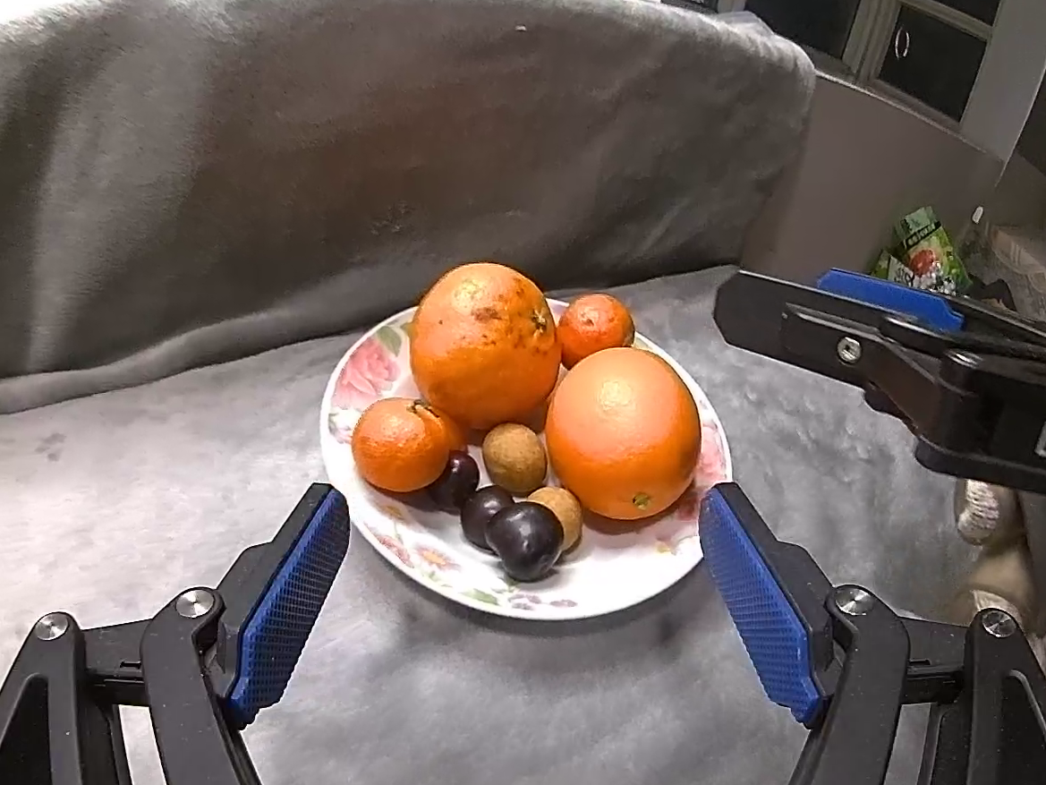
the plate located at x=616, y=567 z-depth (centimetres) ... 20
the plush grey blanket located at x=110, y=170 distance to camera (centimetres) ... 18
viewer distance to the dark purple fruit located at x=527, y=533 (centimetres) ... 18
